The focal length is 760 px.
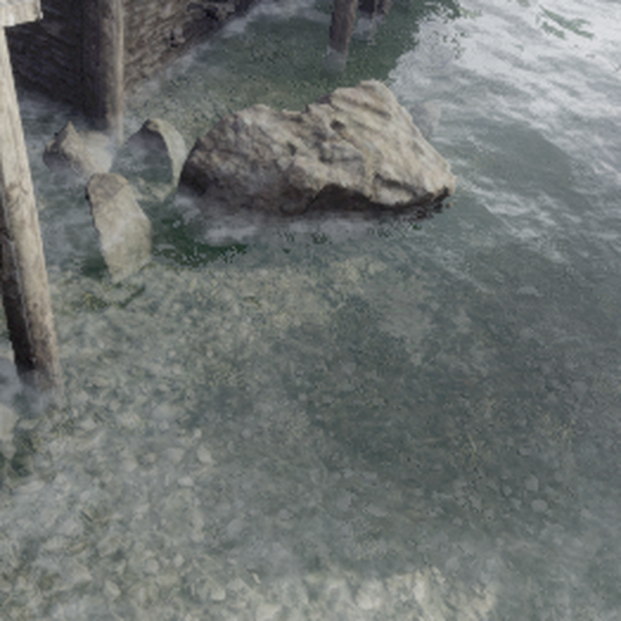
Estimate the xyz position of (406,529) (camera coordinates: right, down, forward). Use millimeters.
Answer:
(1064, 2406, 8151)

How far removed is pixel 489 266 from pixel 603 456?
372 centimetres

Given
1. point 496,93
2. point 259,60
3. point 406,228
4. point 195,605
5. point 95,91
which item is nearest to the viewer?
point 195,605

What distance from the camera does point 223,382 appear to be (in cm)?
919

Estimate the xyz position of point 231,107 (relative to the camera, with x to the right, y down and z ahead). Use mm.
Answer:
(-1376, -3566, 13680)

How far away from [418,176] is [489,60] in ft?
27.1

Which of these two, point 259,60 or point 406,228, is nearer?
point 406,228

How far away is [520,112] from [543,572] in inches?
433

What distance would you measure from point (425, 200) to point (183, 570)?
6.38m

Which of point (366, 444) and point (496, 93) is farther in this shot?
point (496, 93)

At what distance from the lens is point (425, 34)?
18072mm

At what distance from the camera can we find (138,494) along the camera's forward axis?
786 centimetres

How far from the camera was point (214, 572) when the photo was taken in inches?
291

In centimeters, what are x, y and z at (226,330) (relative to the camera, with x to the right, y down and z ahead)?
(-106, 28, 982)

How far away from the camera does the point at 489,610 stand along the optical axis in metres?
7.60

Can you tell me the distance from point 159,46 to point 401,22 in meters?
7.43

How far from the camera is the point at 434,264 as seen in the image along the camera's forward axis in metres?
11.8

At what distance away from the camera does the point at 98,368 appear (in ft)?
29.3

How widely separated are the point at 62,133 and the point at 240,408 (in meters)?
4.98

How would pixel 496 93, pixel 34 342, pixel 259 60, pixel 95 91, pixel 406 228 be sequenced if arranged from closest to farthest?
pixel 34 342, pixel 95 91, pixel 406 228, pixel 259 60, pixel 496 93

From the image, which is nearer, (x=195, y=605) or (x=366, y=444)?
(x=195, y=605)

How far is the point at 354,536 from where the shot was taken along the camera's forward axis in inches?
314

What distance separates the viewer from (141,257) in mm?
10383
